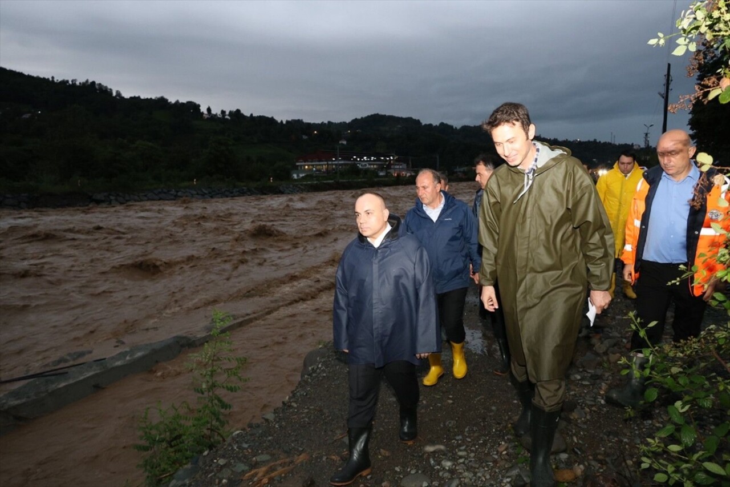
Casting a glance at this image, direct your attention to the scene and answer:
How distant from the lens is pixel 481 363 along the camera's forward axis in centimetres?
505

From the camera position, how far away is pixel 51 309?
10.6m

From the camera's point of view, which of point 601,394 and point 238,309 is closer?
point 601,394

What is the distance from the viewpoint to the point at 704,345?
219 cm

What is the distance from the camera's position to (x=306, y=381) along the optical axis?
5.19m

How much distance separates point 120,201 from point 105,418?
27466 mm

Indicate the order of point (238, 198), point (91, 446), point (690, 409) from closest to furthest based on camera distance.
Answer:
point (690, 409) < point (91, 446) < point (238, 198)

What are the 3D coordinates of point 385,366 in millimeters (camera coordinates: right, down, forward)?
(148, 895, 3297)

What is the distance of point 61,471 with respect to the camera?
4.93 m

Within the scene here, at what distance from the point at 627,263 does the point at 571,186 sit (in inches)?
59.4

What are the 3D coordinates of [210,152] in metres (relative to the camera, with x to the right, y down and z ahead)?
(-16.68, -9.81, 48.84)

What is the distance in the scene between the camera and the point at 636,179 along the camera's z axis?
5742 mm

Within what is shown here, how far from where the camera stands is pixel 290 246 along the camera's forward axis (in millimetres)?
18266

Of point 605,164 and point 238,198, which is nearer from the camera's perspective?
point 605,164

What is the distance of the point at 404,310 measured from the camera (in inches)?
127

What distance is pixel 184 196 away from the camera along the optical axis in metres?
34.2

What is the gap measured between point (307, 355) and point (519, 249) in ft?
13.6

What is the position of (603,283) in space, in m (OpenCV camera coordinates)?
(1.41, 0.24, 2.67)

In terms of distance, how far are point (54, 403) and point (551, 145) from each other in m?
6.46

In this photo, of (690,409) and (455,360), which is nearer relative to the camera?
(690,409)

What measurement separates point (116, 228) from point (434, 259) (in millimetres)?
19873

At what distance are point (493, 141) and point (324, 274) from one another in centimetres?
1129

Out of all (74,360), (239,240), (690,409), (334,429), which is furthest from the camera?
(239,240)
